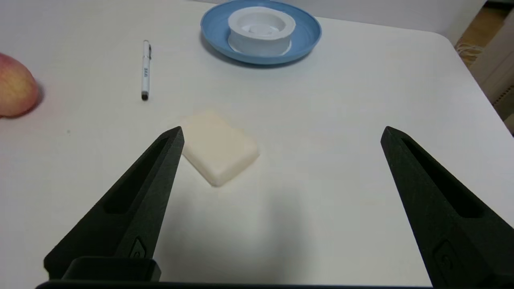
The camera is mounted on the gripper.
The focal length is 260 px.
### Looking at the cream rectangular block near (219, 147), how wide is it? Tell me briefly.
5.7 centimetres or so.

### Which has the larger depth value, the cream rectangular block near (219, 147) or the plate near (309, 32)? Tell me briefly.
I think the plate.

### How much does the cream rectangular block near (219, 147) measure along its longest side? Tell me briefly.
Roughly 8.5 centimetres.

